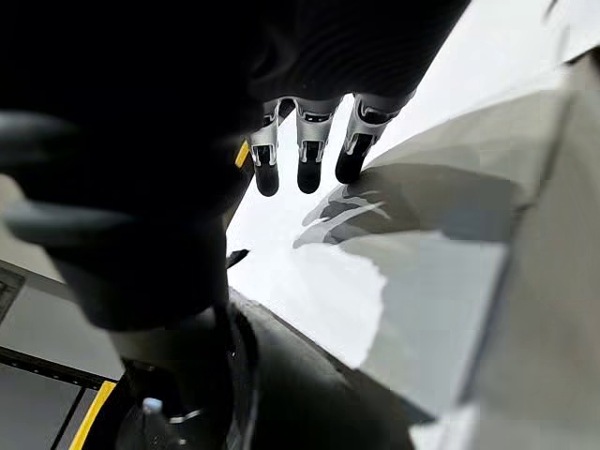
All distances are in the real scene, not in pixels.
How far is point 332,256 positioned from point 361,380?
62 millimetres

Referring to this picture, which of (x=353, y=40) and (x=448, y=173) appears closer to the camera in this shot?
(x=353, y=40)

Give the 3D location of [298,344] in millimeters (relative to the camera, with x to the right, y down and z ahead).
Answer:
(2, 33, 87)

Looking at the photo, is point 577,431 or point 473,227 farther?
point 473,227

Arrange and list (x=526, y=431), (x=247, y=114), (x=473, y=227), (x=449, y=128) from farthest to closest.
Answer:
(x=449, y=128), (x=473, y=227), (x=526, y=431), (x=247, y=114)

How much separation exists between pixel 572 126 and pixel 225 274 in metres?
0.135

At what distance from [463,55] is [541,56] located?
0.118ft

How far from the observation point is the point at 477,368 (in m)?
0.089

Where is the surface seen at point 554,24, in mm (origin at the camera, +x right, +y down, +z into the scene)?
(117, -94, 121)

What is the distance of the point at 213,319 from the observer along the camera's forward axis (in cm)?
7.6

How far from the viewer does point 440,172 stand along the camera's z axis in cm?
12.8

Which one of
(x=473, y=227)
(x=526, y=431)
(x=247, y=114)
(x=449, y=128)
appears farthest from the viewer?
(x=449, y=128)

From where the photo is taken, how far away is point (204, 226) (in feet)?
0.211

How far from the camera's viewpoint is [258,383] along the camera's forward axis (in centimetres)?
6.8

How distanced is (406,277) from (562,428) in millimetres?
62

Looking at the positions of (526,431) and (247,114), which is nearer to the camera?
(247,114)

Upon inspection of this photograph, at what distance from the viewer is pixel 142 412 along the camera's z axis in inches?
3.33

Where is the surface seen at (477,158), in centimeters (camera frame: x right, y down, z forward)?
(7.8, -3.2, 11.9)

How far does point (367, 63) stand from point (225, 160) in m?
0.043

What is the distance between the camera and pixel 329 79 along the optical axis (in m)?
0.073

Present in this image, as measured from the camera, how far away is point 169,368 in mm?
76

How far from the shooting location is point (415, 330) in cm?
10.5
